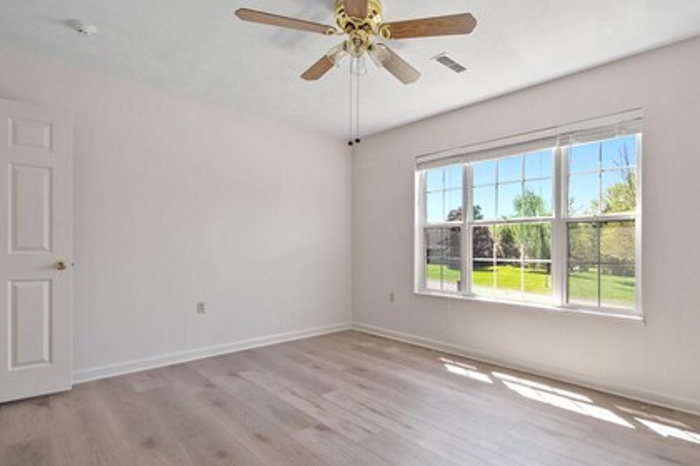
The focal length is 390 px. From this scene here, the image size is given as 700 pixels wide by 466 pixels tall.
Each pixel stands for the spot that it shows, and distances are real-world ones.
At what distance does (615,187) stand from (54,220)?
4.38 metres

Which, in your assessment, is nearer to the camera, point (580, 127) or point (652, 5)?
point (652, 5)

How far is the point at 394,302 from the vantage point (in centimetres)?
464

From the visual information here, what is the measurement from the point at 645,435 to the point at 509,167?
2.42m

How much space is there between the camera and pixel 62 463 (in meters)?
2.13

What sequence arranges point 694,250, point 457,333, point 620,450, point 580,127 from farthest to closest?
point 457,333, point 580,127, point 694,250, point 620,450

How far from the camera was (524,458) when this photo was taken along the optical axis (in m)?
1.97

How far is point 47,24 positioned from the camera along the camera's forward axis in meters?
2.80

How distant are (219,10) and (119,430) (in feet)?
8.78

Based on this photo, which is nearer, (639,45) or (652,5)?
(652,5)

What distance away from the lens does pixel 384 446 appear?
216 cm

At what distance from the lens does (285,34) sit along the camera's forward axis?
2.72 metres

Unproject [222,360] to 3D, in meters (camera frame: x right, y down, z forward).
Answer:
(-1.22, 1.27, 3.88)

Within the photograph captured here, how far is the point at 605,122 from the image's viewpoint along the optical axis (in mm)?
2901

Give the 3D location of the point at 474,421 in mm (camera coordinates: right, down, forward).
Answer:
(827, 1240, 2409)

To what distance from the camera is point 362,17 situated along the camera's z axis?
2.05 metres

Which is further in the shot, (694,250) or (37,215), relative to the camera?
(37,215)

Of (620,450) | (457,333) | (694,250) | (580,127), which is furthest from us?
(457,333)

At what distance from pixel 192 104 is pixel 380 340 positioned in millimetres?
3266

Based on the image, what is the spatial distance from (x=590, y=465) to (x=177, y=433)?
2.37m

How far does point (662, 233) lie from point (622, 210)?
34cm

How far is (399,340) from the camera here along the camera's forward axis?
4.53m

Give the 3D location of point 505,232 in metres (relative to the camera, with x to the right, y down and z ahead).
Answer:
(1.56, 0.00, 3.68)
